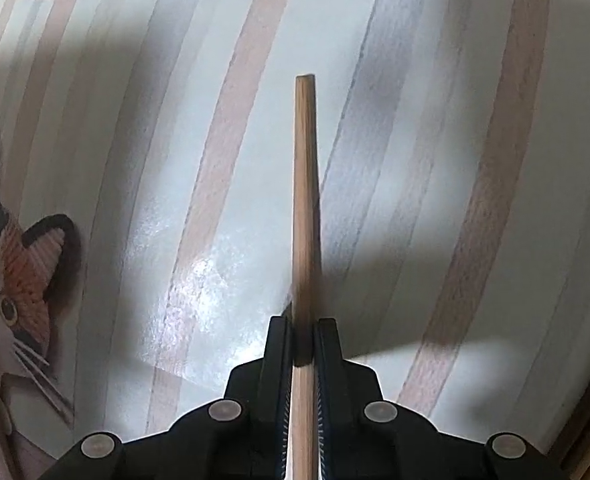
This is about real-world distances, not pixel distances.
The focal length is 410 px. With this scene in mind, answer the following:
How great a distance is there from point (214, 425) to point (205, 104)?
0.323ft

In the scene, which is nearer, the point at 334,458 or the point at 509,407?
the point at 334,458

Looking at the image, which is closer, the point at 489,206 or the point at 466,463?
the point at 466,463

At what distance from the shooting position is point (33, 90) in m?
0.144

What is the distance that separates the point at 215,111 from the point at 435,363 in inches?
4.32

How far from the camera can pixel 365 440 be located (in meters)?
0.085

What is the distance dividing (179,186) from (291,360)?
6.8cm

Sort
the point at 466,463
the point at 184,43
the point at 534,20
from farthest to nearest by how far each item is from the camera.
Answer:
the point at 184,43, the point at 534,20, the point at 466,463

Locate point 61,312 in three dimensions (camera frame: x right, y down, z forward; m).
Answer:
(-0.099, 0.032, 0.153)

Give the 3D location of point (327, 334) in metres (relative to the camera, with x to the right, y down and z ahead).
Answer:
(0.010, 0.029, 0.122)

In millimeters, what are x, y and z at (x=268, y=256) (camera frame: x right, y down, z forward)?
(-8, 5, 132)

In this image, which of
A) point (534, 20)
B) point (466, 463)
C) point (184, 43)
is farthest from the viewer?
point (184, 43)

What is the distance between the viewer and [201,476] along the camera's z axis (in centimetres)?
6.9

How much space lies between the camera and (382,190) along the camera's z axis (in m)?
0.122

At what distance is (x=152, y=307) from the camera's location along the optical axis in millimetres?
143

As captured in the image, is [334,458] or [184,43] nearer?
[334,458]

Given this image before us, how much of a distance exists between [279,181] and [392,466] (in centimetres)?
8.8

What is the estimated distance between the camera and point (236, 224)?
5.23 inches

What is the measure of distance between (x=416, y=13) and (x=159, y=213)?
0.110 meters

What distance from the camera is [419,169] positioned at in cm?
11.9

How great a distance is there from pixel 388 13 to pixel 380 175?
54 mm

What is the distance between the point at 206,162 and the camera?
0.132m

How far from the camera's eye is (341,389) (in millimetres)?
99
